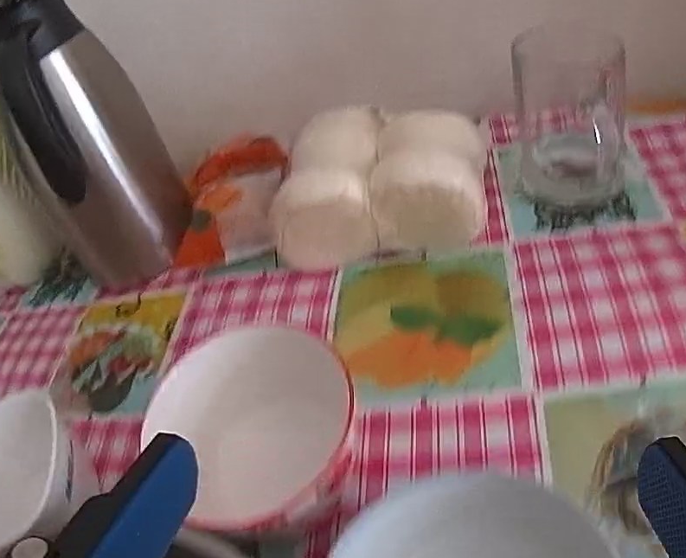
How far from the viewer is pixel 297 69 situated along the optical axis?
497mm

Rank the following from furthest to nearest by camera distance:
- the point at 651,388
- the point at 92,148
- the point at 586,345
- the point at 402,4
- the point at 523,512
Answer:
1. the point at 402,4
2. the point at 92,148
3. the point at 586,345
4. the point at 651,388
5. the point at 523,512

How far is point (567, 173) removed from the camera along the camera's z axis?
34.4 cm

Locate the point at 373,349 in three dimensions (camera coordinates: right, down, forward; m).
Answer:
(0.018, 0.042, 0.320)

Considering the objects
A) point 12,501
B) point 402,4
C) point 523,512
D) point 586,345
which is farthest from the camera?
point 402,4

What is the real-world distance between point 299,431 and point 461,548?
0.358 ft

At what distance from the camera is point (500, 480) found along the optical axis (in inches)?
7.50

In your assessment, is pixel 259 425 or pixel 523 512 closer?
pixel 523 512

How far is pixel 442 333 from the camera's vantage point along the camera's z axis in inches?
12.30

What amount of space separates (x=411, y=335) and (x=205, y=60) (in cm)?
36.0

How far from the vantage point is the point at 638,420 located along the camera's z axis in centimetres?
23.6

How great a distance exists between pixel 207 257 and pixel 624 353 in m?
0.30

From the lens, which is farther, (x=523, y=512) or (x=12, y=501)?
(x=12, y=501)

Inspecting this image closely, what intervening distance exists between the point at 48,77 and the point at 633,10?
1.660 feet

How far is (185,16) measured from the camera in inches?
18.27

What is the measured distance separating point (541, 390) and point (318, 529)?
13.9 centimetres

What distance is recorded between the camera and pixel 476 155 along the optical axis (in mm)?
347

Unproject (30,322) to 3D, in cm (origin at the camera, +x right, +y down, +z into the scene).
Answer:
(-31.0, 4.1, 46.0)

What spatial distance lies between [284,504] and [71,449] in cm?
16.3

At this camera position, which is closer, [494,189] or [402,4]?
[494,189]

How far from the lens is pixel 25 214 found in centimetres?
45.6

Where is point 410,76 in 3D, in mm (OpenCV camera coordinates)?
(62, -198, 491)

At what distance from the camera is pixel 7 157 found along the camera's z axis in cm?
42.8
